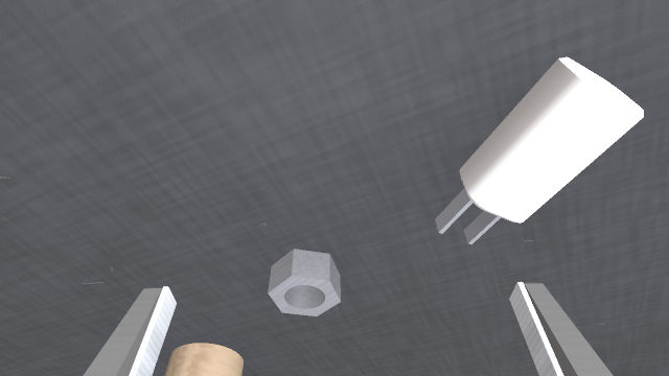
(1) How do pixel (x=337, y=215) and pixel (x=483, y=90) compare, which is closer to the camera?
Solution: pixel (x=483, y=90)
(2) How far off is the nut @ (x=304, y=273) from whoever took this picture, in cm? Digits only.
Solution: 14.9
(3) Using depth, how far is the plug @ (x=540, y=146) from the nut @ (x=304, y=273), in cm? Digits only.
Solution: 9.1
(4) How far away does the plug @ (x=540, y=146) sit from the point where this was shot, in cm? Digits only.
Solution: 10.2
